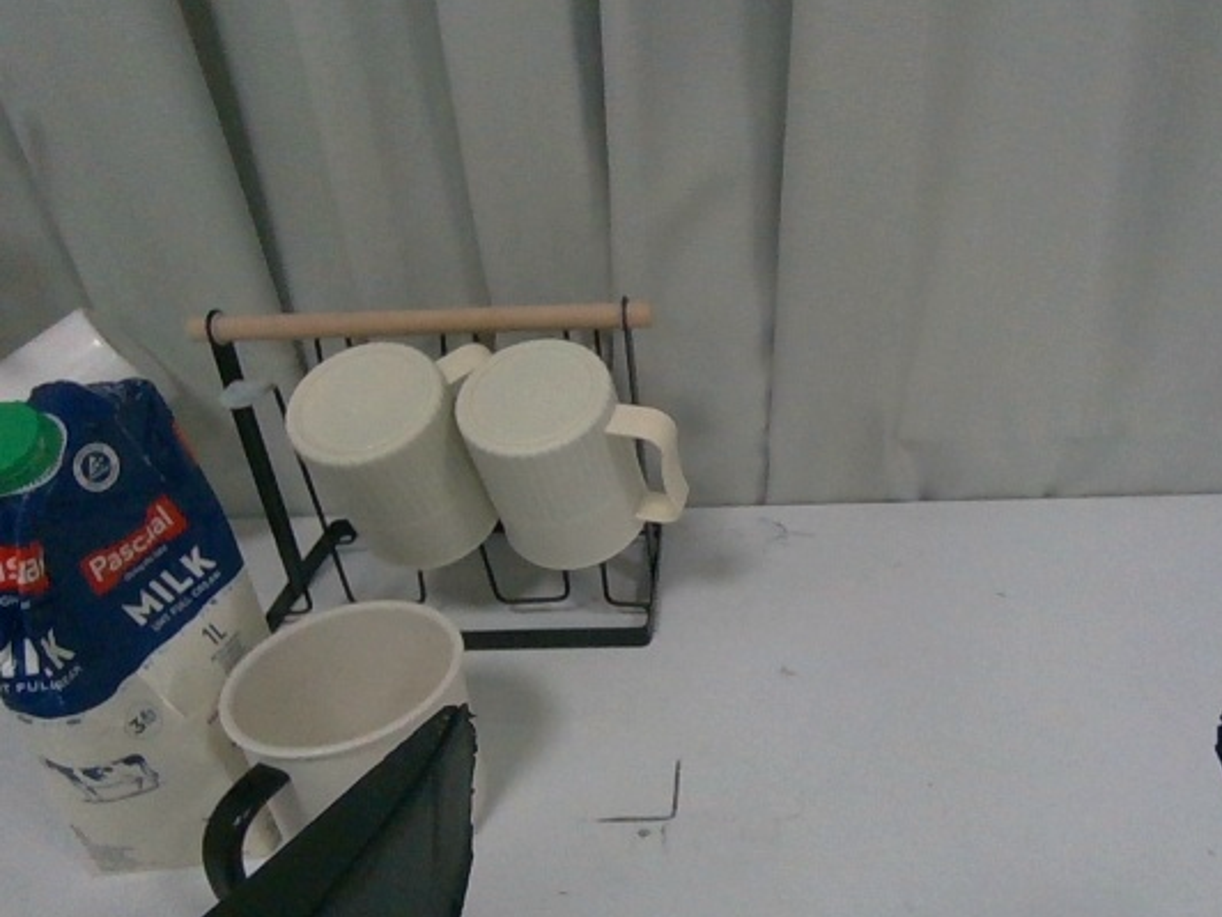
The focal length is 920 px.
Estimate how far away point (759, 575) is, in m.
0.573
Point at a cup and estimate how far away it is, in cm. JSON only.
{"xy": [336, 704], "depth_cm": 42.1}
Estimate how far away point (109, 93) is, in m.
0.466
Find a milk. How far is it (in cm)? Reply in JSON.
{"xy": [111, 610], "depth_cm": 32.8}
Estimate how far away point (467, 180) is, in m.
0.492
